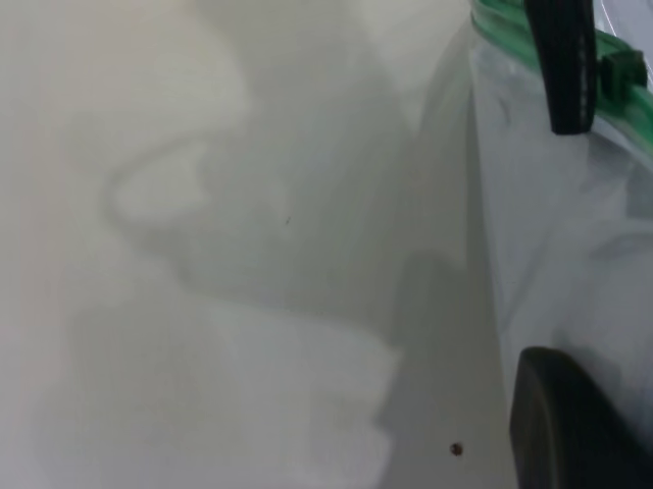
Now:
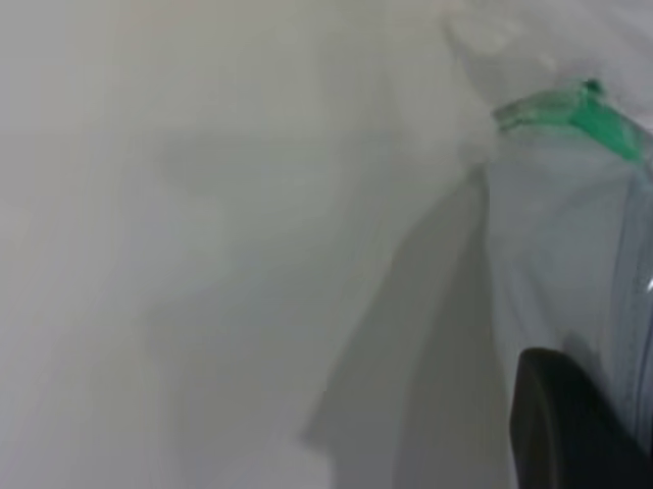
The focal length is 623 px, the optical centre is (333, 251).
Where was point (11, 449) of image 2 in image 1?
out of view
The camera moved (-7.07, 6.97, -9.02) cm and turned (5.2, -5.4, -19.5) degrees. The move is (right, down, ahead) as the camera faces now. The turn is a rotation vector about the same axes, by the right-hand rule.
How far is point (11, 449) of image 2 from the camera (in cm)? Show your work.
Same point in image 1: out of view, so can't triangulate
Depth by eye ≈ 26.4 cm
